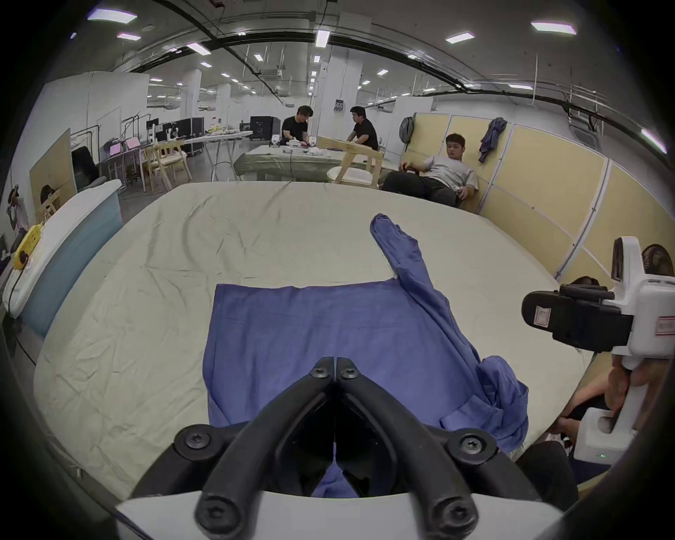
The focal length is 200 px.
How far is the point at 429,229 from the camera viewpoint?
72.5 centimetres

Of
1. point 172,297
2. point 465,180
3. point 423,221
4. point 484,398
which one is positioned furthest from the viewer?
point 465,180

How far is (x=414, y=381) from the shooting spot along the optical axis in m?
0.26

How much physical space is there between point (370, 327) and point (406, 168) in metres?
1.64

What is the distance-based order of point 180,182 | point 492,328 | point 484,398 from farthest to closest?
1. point 180,182
2. point 492,328
3. point 484,398

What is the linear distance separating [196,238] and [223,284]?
21.8 centimetres

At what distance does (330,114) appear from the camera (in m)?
4.83

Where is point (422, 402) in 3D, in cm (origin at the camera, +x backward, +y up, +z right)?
(-23.4, -19.1, 12.2)

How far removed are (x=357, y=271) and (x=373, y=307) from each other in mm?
103

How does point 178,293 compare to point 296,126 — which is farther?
point 296,126

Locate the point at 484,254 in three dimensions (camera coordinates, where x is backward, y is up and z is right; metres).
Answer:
(-0.663, 0.068, 0.592)

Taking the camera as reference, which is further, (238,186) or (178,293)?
(238,186)

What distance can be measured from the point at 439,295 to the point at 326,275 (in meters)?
0.24

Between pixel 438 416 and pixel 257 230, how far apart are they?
22.62 inches

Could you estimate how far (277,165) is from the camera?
1649 mm

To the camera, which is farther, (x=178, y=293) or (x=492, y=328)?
(x=492, y=328)

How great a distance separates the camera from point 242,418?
18.5cm

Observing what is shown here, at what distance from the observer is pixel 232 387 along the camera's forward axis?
213 millimetres

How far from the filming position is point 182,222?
1.608 ft

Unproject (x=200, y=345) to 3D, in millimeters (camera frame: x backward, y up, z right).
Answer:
(-248, -115, -212)

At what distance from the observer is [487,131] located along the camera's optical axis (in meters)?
1.23

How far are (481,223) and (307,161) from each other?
1531 millimetres

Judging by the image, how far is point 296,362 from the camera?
0.26 m
